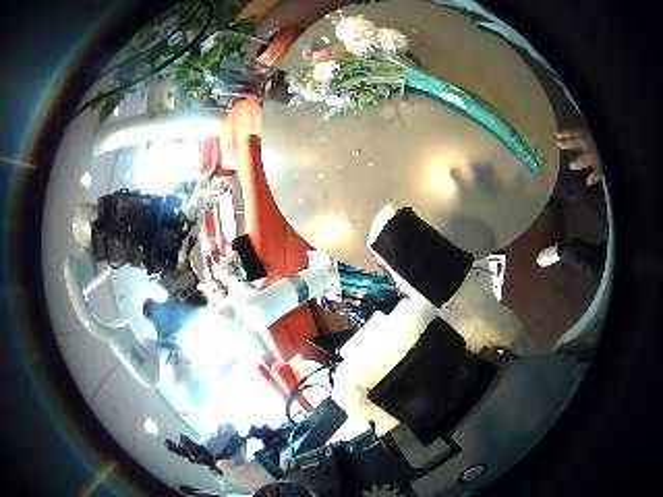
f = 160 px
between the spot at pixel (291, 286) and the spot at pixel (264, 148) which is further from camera The spot at pixel (264, 148).
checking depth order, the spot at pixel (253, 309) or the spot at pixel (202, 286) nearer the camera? The spot at pixel (202, 286).
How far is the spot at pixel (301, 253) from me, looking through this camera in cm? 137.7 cm.
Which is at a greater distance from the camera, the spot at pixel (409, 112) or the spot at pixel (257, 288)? The spot at pixel (257, 288).
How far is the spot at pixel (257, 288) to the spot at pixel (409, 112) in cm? 53.7 cm.
